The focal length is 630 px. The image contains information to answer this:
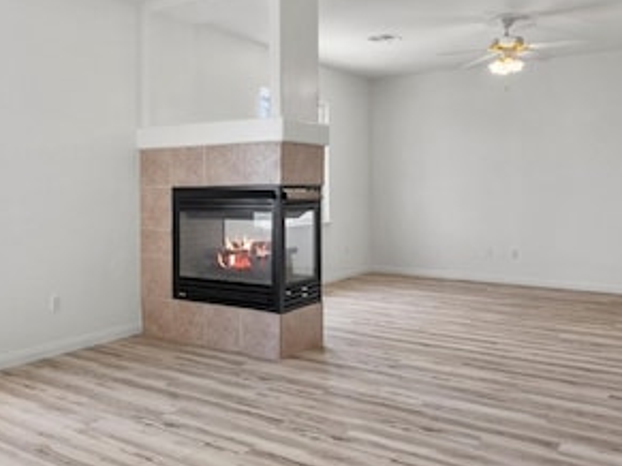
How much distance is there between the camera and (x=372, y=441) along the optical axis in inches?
131

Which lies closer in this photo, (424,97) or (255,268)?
(255,268)

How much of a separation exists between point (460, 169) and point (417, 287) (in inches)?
73.0

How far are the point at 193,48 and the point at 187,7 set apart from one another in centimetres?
72

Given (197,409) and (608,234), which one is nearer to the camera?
(197,409)

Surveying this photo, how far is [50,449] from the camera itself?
3032mm

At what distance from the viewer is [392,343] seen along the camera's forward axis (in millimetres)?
5381

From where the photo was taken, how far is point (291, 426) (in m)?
3.48

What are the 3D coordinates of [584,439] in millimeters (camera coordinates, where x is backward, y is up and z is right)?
(-3484, -1031, 1357)

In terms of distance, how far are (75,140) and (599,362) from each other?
4.31m

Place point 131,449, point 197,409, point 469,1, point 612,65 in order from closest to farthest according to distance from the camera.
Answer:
point 131,449 → point 197,409 → point 469,1 → point 612,65

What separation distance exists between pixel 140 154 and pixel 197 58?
136 cm

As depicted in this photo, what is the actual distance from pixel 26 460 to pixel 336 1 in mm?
4373

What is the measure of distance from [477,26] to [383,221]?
11.9 feet

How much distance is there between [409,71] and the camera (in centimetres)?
895

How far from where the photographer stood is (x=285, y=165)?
4.75 m

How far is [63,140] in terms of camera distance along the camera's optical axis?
15.4 feet

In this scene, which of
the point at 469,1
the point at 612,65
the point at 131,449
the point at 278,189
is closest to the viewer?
the point at 131,449

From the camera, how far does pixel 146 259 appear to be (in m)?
5.45

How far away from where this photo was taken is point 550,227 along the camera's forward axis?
847 centimetres

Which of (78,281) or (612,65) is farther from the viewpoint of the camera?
(612,65)

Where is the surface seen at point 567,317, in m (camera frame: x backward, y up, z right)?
(-6.61, -0.80, 2.46)

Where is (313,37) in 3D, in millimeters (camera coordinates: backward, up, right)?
(-5069, 1605, -1)
